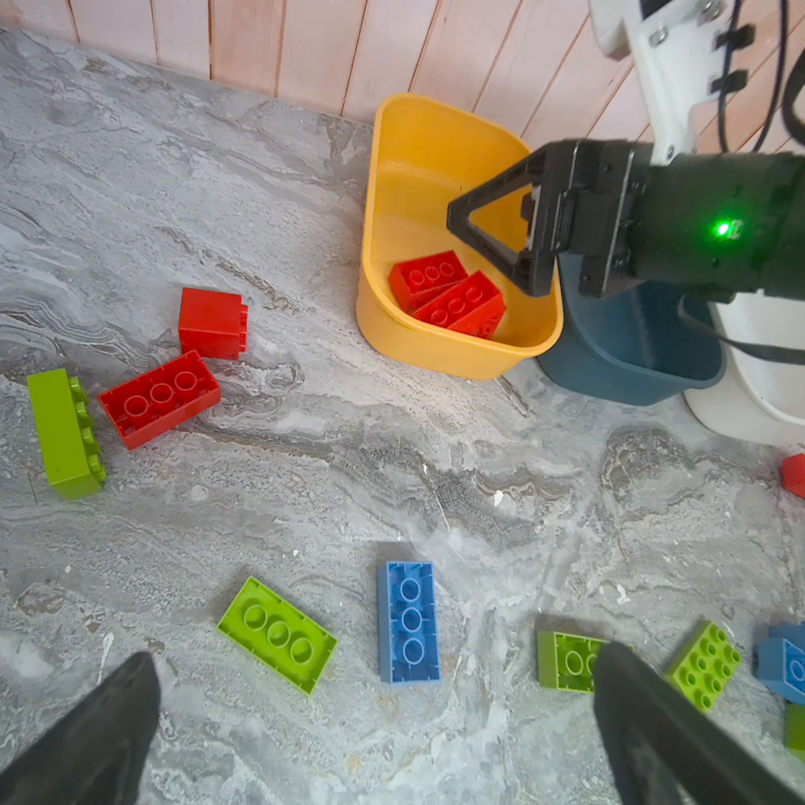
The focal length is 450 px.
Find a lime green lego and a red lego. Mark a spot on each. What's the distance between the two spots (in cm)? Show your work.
Lime green lego: at (64, 426), depth ≈ 24.9 cm
Red lego: at (168, 395), depth ≈ 28.9 cm
Offset across the image ≈ 4.2 cm
Depth offset = 28.9 - 24.9 = 4.0 cm
Total distance = √(offset across the image² + depth offset²) = √(4.2² + 4.0²) = 5.8 cm
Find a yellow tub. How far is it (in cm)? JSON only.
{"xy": [440, 149], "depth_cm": 43.9}
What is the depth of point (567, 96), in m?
0.496
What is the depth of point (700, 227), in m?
0.189
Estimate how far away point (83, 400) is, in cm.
27.3
